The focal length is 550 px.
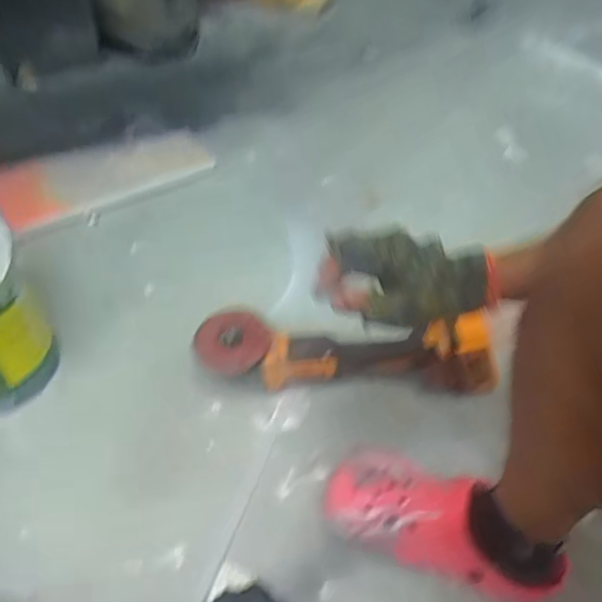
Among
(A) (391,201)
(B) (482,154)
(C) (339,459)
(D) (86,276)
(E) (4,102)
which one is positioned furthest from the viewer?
(B) (482,154)

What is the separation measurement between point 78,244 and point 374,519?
0.70 m

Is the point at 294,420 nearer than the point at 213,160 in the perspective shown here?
Yes

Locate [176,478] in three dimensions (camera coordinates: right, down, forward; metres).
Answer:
(-0.152, 0.217, 0.674)

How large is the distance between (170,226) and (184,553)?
640 mm

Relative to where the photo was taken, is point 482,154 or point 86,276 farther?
point 482,154

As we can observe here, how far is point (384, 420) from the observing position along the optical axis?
0.74 m

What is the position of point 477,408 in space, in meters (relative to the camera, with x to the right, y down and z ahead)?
(0.235, 0.144, 0.736)

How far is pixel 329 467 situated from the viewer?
2.295 ft

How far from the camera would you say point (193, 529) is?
2.132 ft

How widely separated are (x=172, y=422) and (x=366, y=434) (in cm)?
25.3

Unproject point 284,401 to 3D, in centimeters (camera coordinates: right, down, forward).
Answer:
(-2.2, 13.6, 74.5)

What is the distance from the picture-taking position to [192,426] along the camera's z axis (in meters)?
0.71

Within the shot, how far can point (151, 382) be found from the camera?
74.7 cm

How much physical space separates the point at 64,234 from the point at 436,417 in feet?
2.29

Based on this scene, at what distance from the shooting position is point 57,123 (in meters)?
1.09

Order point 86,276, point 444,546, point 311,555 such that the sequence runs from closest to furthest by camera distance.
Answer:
point 444,546 < point 311,555 < point 86,276

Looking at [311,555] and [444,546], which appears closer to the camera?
[444,546]

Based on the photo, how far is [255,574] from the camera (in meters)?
0.60

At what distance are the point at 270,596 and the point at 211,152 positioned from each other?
83.0 cm

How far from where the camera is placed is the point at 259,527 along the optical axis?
0.64m

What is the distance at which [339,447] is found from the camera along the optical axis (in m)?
0.71

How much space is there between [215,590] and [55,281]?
50.8cm
